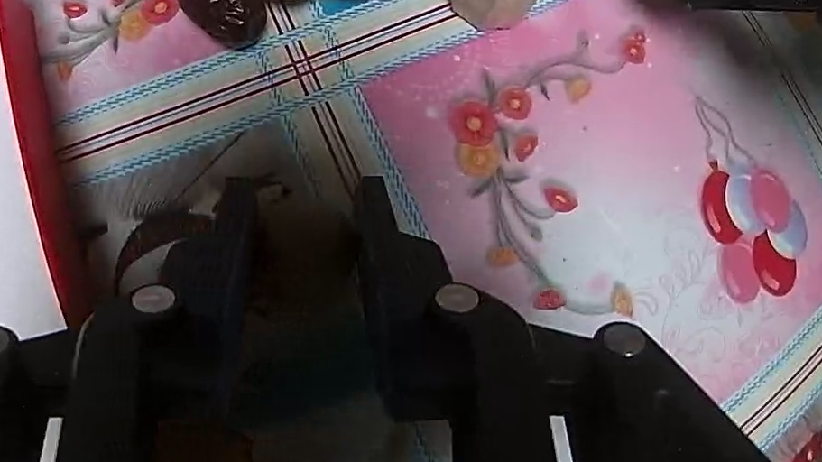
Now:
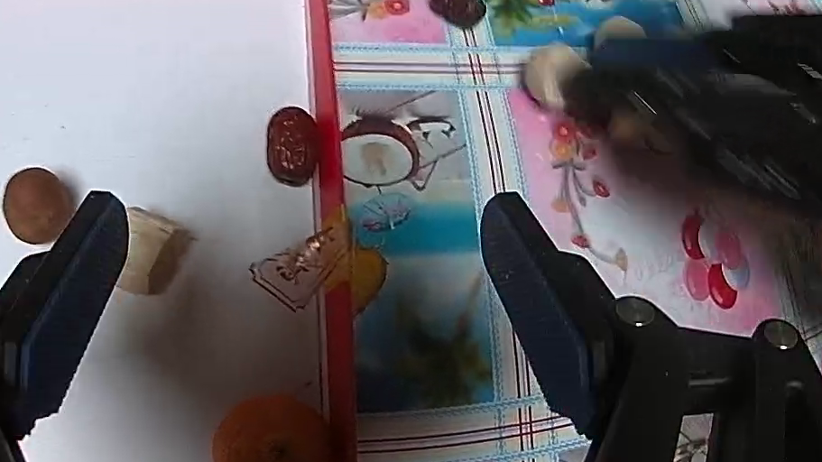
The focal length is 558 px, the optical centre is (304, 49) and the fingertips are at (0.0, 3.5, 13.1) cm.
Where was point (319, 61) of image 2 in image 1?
[31, 156]
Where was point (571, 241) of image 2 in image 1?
[532, 303]
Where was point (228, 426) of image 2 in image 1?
out of view
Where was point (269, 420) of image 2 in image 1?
out of view
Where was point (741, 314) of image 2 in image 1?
[803, 291]
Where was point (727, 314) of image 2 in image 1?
[787, 300]
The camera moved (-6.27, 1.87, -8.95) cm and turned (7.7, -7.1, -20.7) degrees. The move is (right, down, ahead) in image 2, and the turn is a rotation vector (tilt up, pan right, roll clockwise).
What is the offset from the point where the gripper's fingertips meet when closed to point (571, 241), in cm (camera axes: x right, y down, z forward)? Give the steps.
Same point in image 1: (532, 303)
Lens distortion: noticeable, but triangulation still works here
Corrected for the turn = (532, 303) rotated by (-7.7, 7.1, 20.7) degrees = (503, 505)
Parallax in y = 505 - 241 = 264 px
Pixels from centre = 505 - 49 = 456 px
Depth = (focal length × move down - pixels from centre × move ahead) / parallax = (558 × 1.87 - 456 × (-8.95)) / 264 = (1043.46 - (-4081.2)) / 264 = 5124.66 / 264 = 19.4 cm
Right of the camera ≈ 10.6 cm
Down from the camera ≈ 7.6 cm
From the fingertips = (right, down, depth) - fingertips = (10.6, 7.6, 19.4) - (0.0, 3.5, 13.1) = (10.6, 4.1, 6.3) cm
Between the fingers? no
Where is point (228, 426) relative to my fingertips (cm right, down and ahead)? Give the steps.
Same point in image 1: out of view, so can't triangulate
Depth by eye ≈ 12.6 cm
Right of the camera ≈ -2.1 cm
Down from the camera ≈ 10.3 cm
From the fingertips = (right, down, depth) - fingertips = (-2.1, 10.3, 12.6) - (0.0, 3.5, 13.1) = (-2.1, 6.8, -0.5) cm
Between the fingers? no
